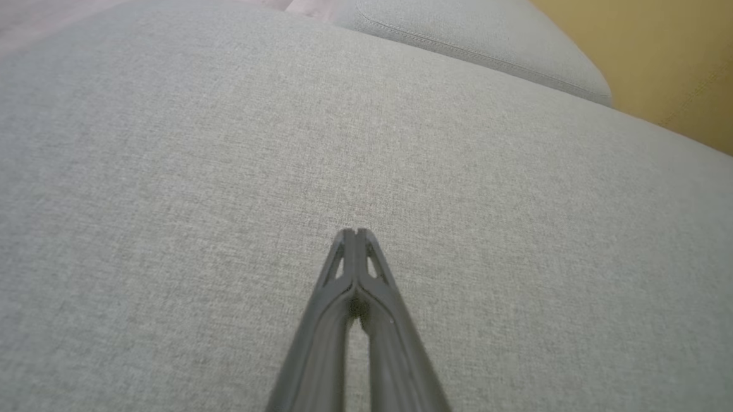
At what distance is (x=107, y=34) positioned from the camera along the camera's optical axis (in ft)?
0.750

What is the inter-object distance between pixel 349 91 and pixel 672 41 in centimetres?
68.6

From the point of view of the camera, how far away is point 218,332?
0.116m

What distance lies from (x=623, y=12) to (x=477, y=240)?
0.837 m

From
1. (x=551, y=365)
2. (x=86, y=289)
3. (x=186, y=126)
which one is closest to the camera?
(x=86, y=289)

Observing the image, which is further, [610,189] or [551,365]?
[610,189]

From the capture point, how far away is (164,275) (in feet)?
0.400

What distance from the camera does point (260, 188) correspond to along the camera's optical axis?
6.22 inches

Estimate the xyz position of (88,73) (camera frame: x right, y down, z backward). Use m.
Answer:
(-0.183, -0.088, -0.190)

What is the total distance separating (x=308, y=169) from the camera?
0.174 meters

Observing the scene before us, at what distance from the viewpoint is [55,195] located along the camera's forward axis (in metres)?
0.130

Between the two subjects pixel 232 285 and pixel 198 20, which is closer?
pixel 232 285

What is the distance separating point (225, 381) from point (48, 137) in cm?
16.0

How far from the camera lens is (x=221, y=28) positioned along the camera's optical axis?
27.0 cm

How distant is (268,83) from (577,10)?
38.23 inches

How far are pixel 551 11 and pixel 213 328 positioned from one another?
1.202 meters

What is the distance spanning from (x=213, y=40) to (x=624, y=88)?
764 mm

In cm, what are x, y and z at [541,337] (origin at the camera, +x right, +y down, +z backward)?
(8.3, 6.3, -14.7)

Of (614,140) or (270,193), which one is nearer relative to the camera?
(270,193)

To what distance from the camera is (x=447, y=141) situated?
223 millimetres

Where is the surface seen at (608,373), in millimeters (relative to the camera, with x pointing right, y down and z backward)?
(115, 80, -144)

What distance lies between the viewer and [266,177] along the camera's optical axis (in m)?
0.164

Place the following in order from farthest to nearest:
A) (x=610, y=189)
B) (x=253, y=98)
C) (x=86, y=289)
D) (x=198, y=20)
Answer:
(x=198, y=20), (x=610, y=189), (x=253, y=98), (x=86, y=289)
